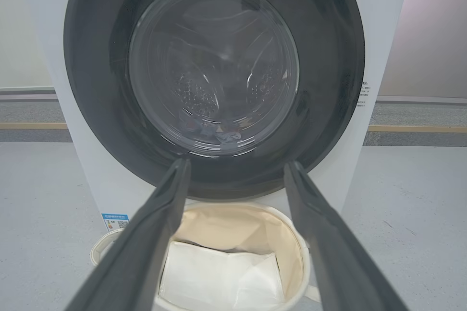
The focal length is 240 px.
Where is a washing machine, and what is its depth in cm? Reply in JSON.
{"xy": [217, 67], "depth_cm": 44.3}
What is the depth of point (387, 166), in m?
1.027
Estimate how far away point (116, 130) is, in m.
0.437
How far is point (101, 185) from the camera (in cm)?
54.7
